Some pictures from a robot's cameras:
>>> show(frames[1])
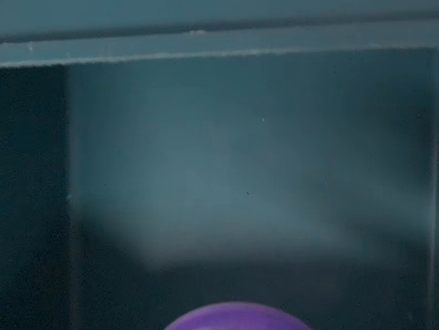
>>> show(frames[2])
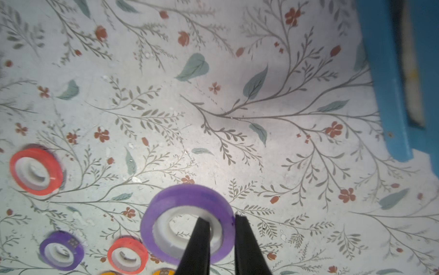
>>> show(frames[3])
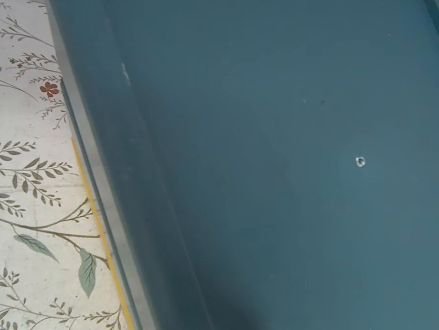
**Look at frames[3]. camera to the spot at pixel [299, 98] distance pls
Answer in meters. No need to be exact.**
0.13 metres

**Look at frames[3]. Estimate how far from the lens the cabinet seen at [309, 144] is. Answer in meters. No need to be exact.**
0.12 metres

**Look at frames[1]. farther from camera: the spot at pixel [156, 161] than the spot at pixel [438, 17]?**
Yes

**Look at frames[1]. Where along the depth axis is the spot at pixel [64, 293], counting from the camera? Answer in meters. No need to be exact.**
0.21 metres

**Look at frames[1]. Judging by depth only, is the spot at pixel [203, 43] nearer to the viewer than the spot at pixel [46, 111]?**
Yes

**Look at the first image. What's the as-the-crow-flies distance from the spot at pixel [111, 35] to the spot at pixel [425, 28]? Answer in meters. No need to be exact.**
0.09 metres

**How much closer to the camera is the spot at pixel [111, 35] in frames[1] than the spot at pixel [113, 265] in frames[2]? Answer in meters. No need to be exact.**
0.10 metres

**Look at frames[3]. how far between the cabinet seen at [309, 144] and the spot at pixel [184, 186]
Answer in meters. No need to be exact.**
0.05 metres

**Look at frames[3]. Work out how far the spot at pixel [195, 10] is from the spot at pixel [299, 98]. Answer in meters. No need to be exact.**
0.05 metres

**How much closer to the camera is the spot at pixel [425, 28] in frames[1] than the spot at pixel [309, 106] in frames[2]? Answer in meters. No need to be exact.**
0.07 metres

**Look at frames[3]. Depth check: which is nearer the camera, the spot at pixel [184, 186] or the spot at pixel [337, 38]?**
The spot at pixel [184, 186]

